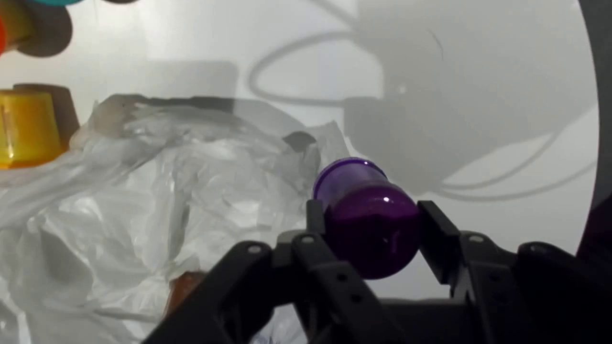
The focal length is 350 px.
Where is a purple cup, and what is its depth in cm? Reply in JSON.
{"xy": [373, 218], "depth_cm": 14.7}
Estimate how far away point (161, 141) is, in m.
0.234
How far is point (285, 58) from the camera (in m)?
0.284
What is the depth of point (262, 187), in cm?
32.1
